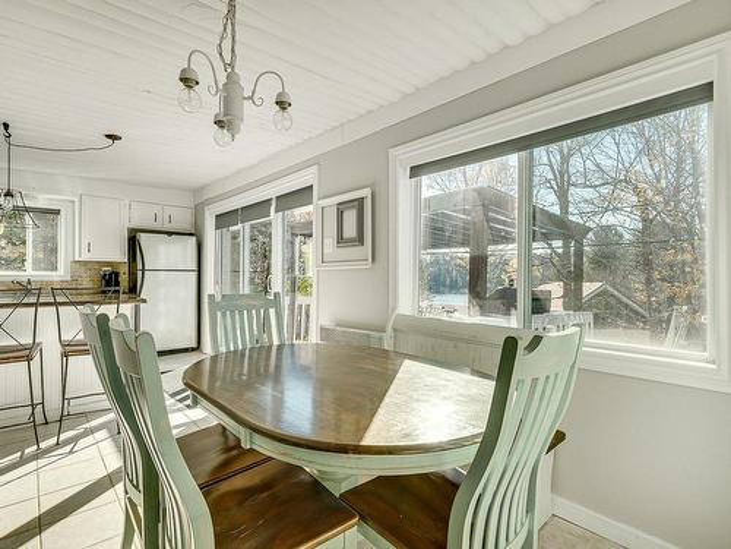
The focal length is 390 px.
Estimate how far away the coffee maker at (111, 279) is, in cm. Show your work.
Edges: (110, 267), (110, 291)
Physical span ≈ 30.7 cm
Apparent span = 291 - 267 = 24 px
Distance = focal length × physical span / apparent span = 390 × 30.7 / 24 = 498.9 cm
